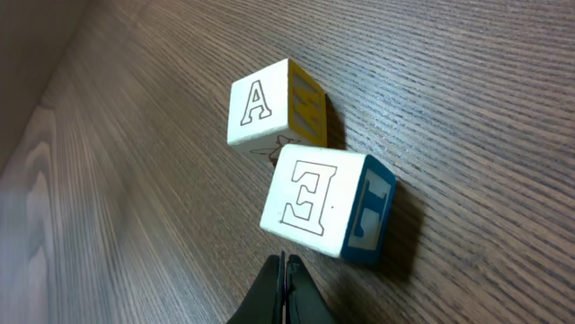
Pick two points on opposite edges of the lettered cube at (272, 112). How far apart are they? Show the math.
Actual span ≈ 4.5 cm
Edge pixels: (227, 128), (324, 96)
Apparent span = √((324 − 227)² + (128 − 96)²) = 102 px
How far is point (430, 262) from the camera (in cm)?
9.1
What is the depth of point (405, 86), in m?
0.111
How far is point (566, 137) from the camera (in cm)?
8.0
